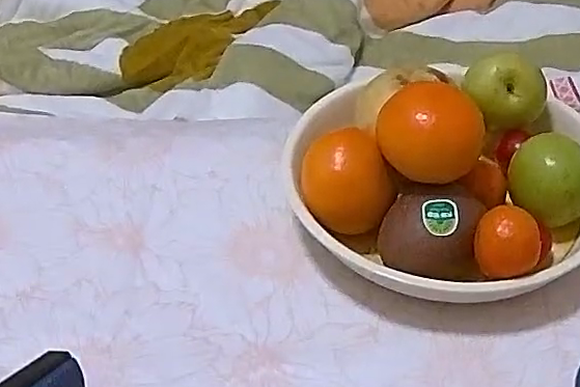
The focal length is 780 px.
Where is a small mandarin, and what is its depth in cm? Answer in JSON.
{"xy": [506, 240], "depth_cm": 38.2}
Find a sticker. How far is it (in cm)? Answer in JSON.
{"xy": [440, 213], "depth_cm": 39.8}
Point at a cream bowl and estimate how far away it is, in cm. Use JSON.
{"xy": [563, 266], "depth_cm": 38.4}
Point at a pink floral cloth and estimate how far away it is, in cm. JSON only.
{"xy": [148, 286], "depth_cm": 42.4}
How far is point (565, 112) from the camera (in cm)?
48.8
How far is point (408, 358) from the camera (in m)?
0.386
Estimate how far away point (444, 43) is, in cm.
98.0
